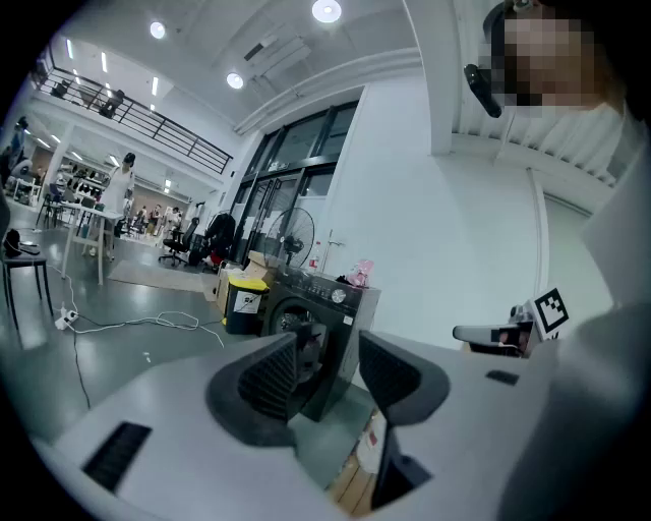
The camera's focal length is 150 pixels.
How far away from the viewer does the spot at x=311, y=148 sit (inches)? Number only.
107.2
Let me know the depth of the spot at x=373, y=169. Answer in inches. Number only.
62.0
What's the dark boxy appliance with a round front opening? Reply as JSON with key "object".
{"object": "washing machine"}
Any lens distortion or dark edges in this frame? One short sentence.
Yes, it's a wide fisheye-style view with black corners.
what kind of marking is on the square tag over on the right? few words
black-and-white fiducial marker pattern
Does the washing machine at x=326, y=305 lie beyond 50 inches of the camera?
no
